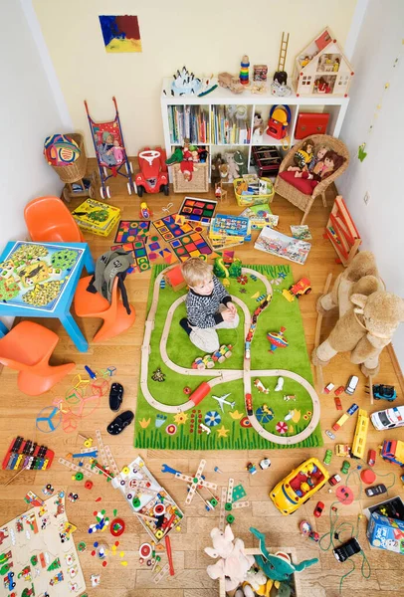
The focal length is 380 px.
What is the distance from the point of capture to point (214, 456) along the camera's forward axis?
102 inches

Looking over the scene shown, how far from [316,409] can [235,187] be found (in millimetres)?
2463

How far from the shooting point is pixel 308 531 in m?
2.31

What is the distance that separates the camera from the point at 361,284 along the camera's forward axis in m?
2.54

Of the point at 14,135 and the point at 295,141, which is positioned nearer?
the point at 14,135

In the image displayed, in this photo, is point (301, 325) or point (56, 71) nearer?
point (301, 325)

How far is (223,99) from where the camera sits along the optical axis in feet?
11.7

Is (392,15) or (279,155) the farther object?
(279,155)

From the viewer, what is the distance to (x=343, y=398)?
9.27 feet

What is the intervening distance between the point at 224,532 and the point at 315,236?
278 centimetres

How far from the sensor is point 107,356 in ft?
10.0

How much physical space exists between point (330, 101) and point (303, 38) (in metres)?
0.64

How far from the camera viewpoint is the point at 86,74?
3.79 meters

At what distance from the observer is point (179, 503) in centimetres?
244

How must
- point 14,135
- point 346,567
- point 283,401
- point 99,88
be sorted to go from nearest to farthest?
point 346,567 < point 283,401 < point 14,135 < point 99,88

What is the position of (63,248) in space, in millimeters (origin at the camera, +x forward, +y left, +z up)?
(3023, 1112, 403)

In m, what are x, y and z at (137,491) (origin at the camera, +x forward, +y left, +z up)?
(2.46, 0.42, -1.26)

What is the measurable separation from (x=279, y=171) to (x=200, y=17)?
5.07 feet

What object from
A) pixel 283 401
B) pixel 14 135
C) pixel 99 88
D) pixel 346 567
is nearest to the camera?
pixel 346 567

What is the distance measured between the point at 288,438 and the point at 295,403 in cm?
27

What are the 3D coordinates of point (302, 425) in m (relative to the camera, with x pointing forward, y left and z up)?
(2.70, -0.72, -0.91)

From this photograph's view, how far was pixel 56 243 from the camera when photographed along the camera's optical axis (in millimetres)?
3066

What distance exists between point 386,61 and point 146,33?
6.96 ft
